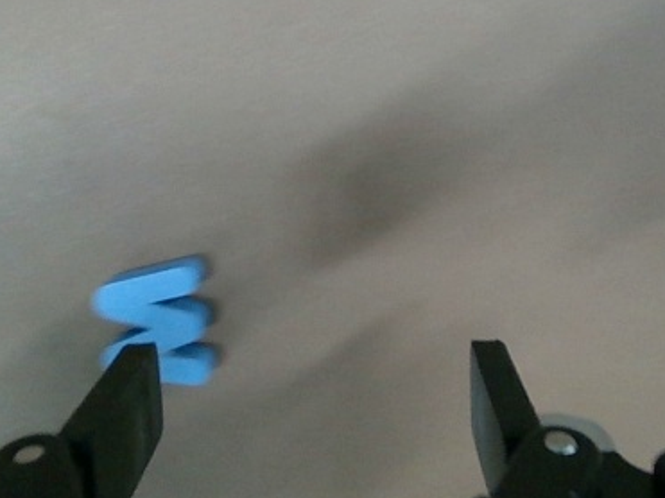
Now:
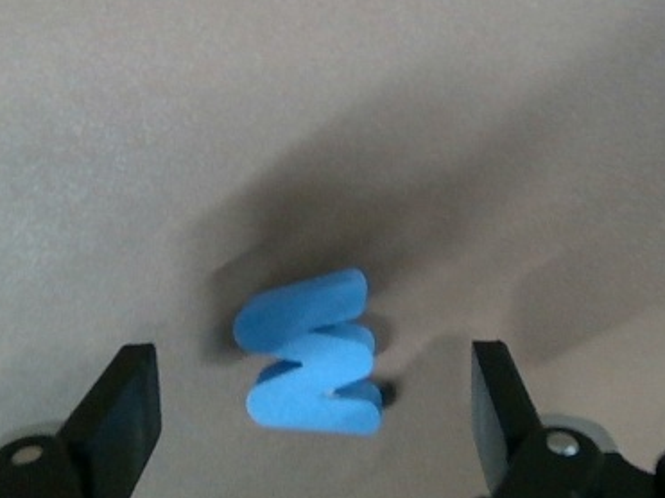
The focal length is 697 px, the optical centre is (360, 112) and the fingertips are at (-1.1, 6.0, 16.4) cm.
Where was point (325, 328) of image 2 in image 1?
[165, 302]
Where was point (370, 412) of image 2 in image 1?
[200, 367]
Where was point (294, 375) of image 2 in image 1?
[142, 338]
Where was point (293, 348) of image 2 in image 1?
[141, 317]
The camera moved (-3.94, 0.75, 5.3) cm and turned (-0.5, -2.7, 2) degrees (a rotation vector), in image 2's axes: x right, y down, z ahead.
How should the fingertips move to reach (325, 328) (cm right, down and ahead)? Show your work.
In image 1: (165, 302)
Lens distortion: small
With the camera's turn undone = (165, 302) rotated by (0.5, 2.7, -2) degrees = (207, 299)
Shift in x = 207 − 325 = -118 px
Pixels from centre = 207 − 360 = -153 px
Depth = (focal length × move right − pixels from centre × move ahead) ÷ shift = (697 × (-3.94) − (-153) × 5.3) ÷ (-118) = (-2746.18 − (-810.9)) ÷ (-118) = -1935.28 ÷ (-118) = 16.4 cm
Right of the camera = (x − centre x) × depth ÷ focal length = (325 − 360) × 16.4 ÷ 697 = -0.8 cm
Down from the camera = (y − centre y) × depth ÷ focal length = (328 − 112) × 16.4 ÷ 697 = 5.1 cm
Offset = (right, down, depth) − fingertips = (-0.8, 5.1, 16.4) − (-1.1, 6.0, 16.4) = (0.3, -0.9, 0.0) cm
If I closed now, would that point be between the fingertips? yes
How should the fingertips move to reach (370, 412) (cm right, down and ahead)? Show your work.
In image 1: (200, 367)
Lens distortion: small
With the camera's turn undone = (200, 367) rotated by (0.5, 2.7, -2) degrees = (243, 363)
Shift in x = 243 − 370 = -127 px
Pixels from centre = 243 − 360 = -117 px
Depth = (focal length × move right − pixels from centre × move ahead) ÷ shift = (697 × (-3.94) − (-117) × 5.3) ÷ (-127) = (-2746.18 − (-620.1)) ÷ (-127) = -2126.08 ÷ (-127) = 16.7 cm
Right of the camera = (x − centre x) × depth ÷ focal length = (370 − 360) × 16.7 ÷ 697 = 0.2 cm
Down from the camera = (y − centre y) × depth ÷ focal length = (412 − 112) × 16.7 ÷ 697 = 7.2 cm
Offset = (right, down, depth) − fingertips = (0.2, 7.2, 16.7) − (-1.1, 6.0, 16.4) = (1.3, 1.2, 0.3) cm
If I closed now, would that point be between the fingertips? maybe
